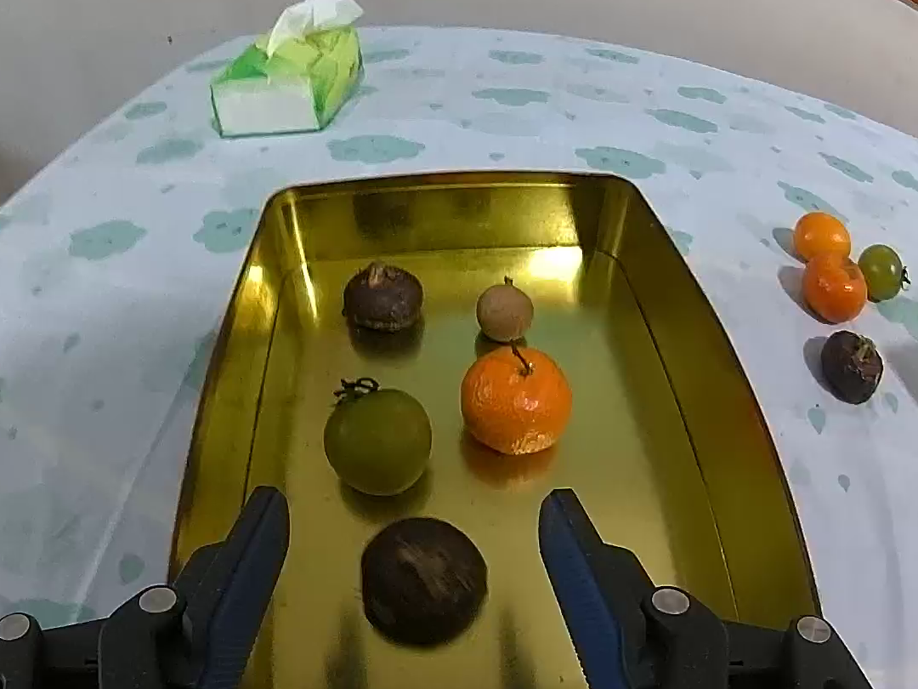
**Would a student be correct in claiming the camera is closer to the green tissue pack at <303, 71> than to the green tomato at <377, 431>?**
No.

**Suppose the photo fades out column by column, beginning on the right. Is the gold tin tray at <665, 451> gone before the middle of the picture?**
Yes.

